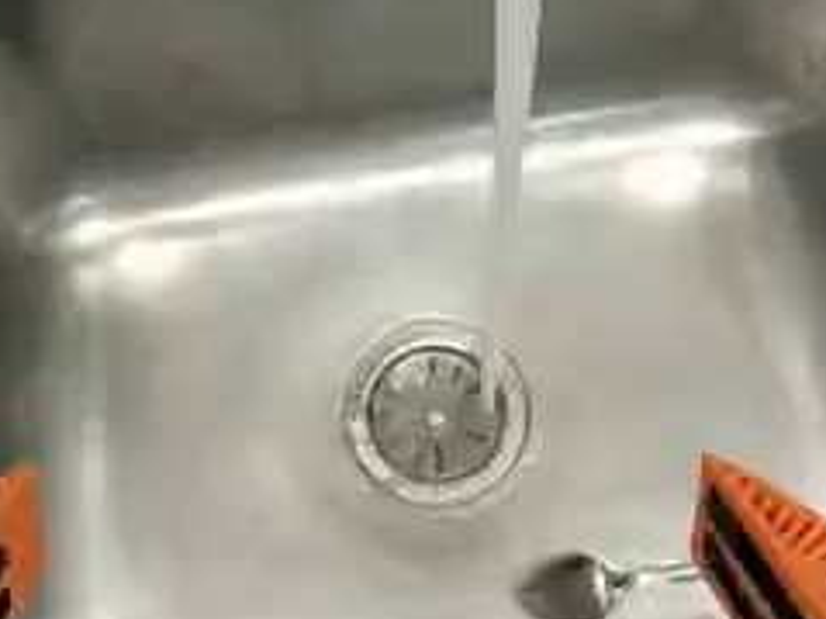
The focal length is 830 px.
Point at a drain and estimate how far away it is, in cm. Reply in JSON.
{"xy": [423, 437], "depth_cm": 50.6}
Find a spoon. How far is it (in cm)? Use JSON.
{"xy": [578, 586], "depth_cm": 46.4}
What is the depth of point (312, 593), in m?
0.477
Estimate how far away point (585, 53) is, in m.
0.488
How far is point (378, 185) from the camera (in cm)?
53.7
